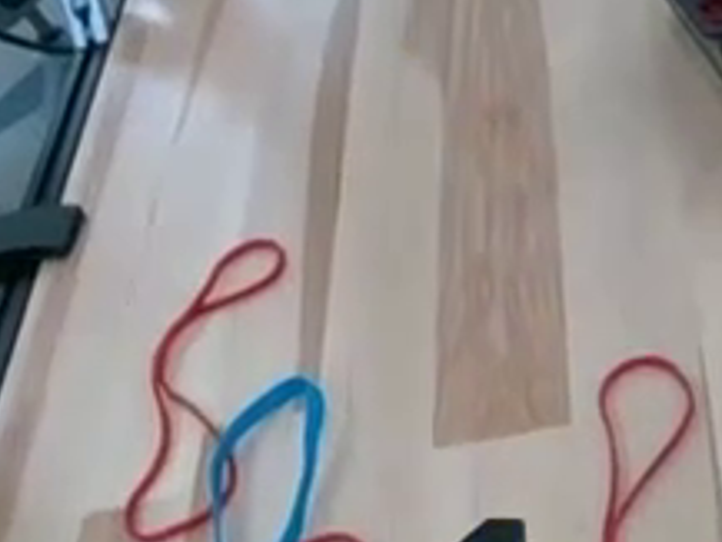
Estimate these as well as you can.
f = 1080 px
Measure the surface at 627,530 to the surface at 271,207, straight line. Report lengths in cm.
approx 22.2 centimetres
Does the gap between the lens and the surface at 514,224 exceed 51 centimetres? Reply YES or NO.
NO
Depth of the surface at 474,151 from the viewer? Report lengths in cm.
Estimated at 43.5 centimetres.
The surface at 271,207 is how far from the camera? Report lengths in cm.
About 46.4 centimetres from the camera.
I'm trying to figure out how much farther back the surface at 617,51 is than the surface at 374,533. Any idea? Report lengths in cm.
The surface at 617,51 is farther by 10.4 centimetres.
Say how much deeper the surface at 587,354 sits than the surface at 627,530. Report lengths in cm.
It's 4.7 centimetres deeper.
